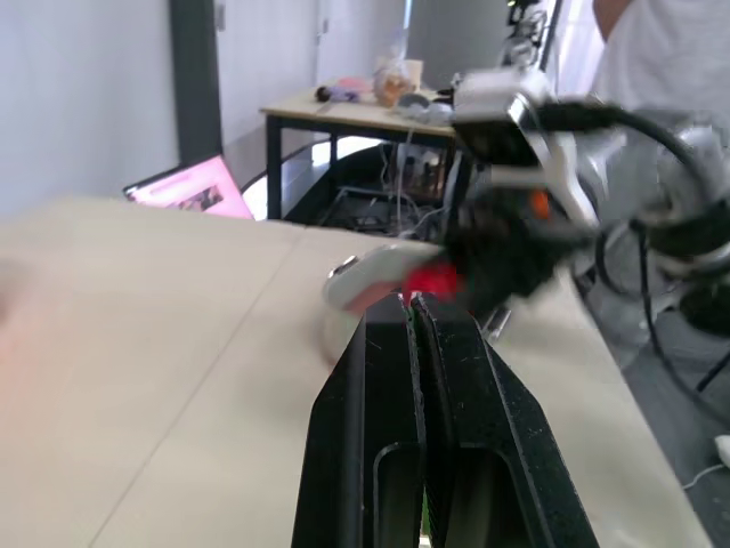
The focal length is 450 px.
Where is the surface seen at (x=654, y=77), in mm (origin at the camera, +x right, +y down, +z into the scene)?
(560, -384, 875)

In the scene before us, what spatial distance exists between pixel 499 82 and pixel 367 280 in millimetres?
229

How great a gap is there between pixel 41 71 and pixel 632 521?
1.100 meters

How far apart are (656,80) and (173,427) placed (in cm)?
101.8

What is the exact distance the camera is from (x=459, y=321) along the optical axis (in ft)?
0.254

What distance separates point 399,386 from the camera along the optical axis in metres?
0.064

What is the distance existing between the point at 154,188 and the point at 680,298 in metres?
0.881

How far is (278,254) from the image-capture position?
61.6 cm

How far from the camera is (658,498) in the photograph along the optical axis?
0.326 meters

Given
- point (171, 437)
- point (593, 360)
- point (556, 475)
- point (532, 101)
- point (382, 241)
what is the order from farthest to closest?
point (382, 241) → point (593, 360) → point (171, 437) → point (532, 101) → point (556, 475)

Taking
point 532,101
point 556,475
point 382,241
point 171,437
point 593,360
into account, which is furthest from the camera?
point 382,241

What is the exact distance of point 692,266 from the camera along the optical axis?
30.3 centimetres

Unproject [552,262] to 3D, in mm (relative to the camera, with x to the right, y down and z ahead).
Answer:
(104, -6, 254)

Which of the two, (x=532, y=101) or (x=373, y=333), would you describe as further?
(x=532, y=101)

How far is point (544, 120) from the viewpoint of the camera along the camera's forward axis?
208mm

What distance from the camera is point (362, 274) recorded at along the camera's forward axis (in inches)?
16.04

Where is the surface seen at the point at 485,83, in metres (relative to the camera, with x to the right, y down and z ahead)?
(0.055, -0.089, 0.211)

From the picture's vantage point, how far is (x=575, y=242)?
24.7 centimetres

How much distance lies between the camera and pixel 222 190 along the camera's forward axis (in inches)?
41.37

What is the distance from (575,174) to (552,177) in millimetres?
16

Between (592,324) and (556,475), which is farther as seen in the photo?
(592,324)

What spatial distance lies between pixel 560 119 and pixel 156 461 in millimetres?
332

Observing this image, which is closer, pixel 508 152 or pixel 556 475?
pixel 556 475
